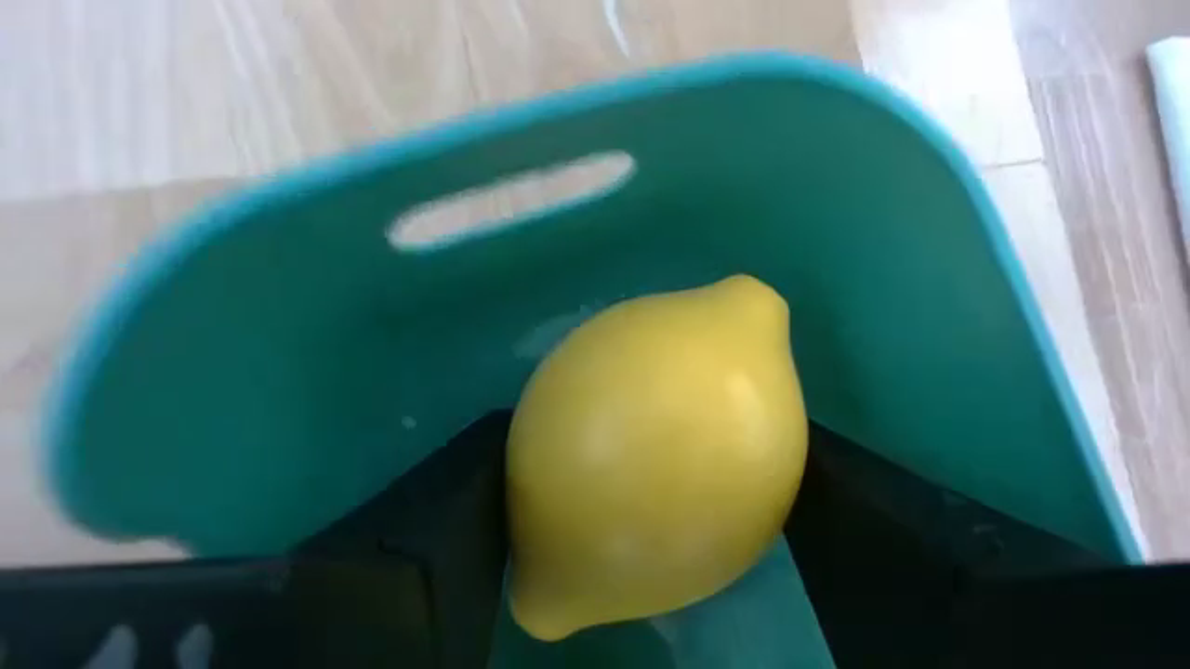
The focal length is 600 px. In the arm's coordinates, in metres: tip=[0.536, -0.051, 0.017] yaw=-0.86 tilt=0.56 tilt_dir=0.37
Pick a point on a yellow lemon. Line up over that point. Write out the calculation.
Yellow lemon: at (659, 433)
Going straight down, the gripper lands at: (655, 445)
Error right in the image ≈ -0.009 m
Error up in the image ≈ 0.001 m
Image right, in the arm's axes = (cos(yaw), sin(yaw)) = (cos(-0.86), sin(-0.86)) = (0.652, -0.758)
Image up, in the arm's axes = (-sin(yaw), cos(yaw)) = (0.758, 0.652)
Move = error right × image right + error up × image up = -0.009 × (0.652, -0.758) + 0.001 × (0.758, 0.652) = (-0.005, 0.007) m
New position = tip + move = (0.536, -0.051) + (-0.005, 0.007) = (0.531, -0.044) m
Length of the move = √((-0.005)² + 0.007²) = 0.009 m
Lined up to begin with (within 0.02 m)? 0.009 < 0.02, so yes
